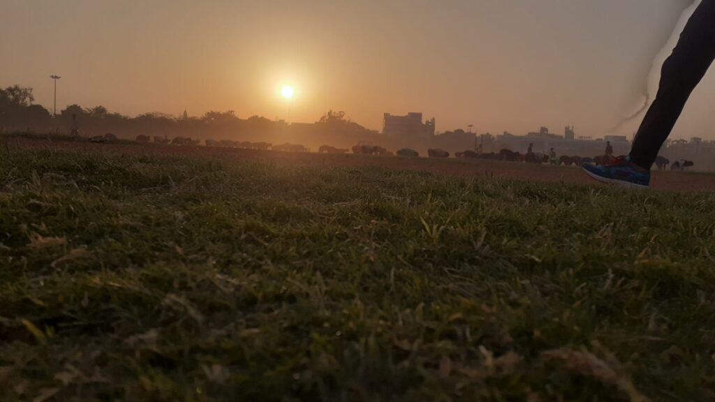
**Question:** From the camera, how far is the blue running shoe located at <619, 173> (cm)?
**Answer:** Roughly 236.9cm

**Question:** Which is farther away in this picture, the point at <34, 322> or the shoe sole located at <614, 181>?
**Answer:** The shoe sole located at <614, 181>

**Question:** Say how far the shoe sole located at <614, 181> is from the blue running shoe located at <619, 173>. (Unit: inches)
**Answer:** Roughly 1.6in

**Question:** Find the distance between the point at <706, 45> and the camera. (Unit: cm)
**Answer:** Roughly 226.4cm

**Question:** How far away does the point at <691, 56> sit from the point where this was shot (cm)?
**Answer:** Roughly 227.4cm

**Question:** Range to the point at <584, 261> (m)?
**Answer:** Roughly 1.965m

